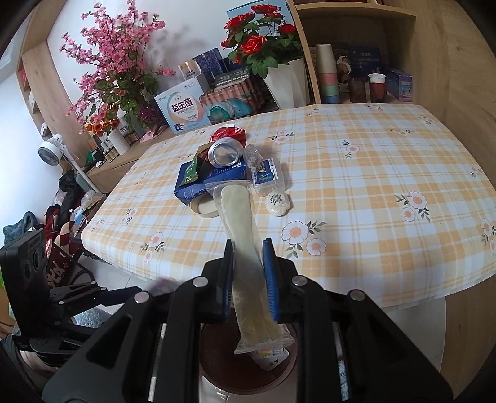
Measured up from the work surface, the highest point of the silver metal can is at 96mm.
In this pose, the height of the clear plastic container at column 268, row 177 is 28mm.
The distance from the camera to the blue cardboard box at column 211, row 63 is 703mm.
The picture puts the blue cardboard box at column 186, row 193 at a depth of 358mm.
